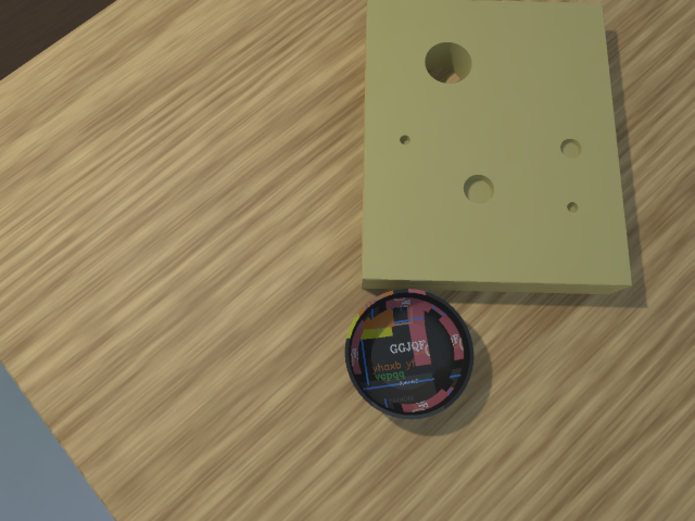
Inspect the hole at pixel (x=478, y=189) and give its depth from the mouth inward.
0.7 centimeters.

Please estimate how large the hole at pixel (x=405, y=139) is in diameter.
0.7 centimeters.

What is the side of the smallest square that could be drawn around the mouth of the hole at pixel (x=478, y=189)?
2.1 centimeters.

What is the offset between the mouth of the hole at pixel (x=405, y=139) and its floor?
0.5 centimeters.

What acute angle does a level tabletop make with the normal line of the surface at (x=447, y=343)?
48°.

